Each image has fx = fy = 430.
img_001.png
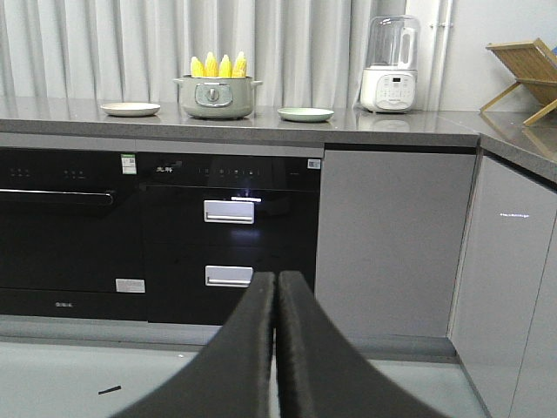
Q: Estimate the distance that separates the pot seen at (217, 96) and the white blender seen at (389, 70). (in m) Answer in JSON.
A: {"answer_m": 0.69}
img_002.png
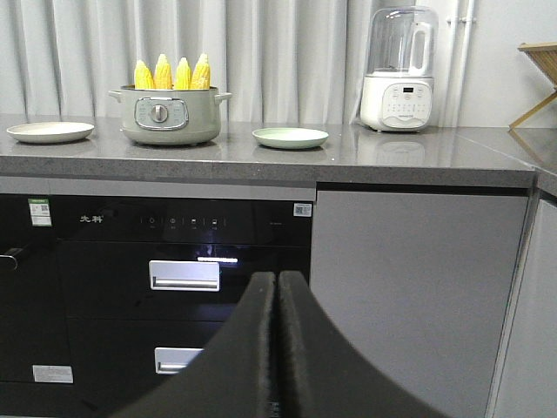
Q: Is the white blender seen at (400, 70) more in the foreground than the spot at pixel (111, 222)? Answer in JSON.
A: {"answer": false}
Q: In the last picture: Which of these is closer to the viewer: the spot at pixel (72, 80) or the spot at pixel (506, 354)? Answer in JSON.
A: {"answer": "spot at pixel (506, 354)"}
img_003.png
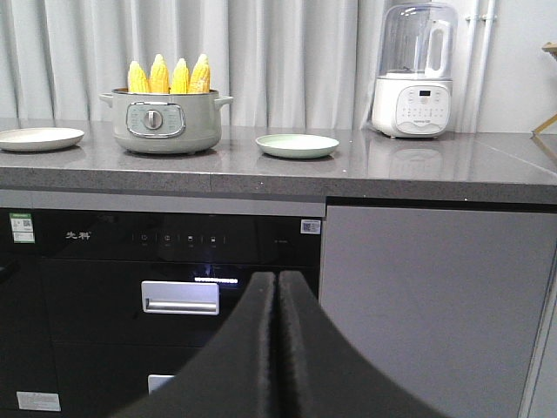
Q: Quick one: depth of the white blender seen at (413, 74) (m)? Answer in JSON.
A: {"answer_m": 1.21}
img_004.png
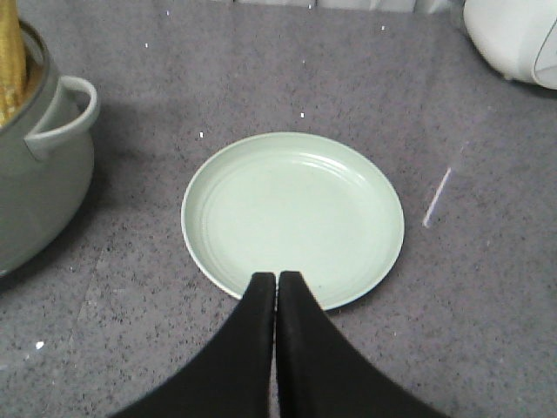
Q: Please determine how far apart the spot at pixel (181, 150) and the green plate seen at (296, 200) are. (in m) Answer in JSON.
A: {"answer_m": 0.14}
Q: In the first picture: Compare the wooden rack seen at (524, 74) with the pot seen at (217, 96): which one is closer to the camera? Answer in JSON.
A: {"answer": "pot"}
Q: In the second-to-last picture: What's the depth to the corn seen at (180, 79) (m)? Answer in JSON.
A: {"answer_m": 1.05}
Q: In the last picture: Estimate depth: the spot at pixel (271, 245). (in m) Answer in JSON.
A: {"answer_m": 0.38}
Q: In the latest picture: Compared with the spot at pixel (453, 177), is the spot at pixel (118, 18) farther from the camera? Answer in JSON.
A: {"answer": true}
